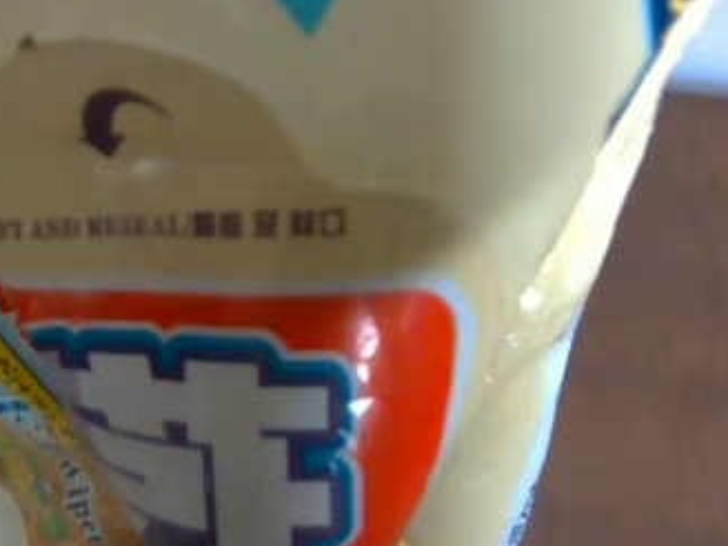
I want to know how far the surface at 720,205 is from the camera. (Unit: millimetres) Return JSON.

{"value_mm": 263}

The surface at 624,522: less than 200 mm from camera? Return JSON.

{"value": false}

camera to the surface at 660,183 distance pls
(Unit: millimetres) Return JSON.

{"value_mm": 265}

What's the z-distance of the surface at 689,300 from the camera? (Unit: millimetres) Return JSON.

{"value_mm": 254}

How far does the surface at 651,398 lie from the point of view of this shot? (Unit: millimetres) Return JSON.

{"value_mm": 246}

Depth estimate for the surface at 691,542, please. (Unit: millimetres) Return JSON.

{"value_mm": 234}

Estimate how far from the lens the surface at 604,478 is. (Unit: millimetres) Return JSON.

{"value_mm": 239}

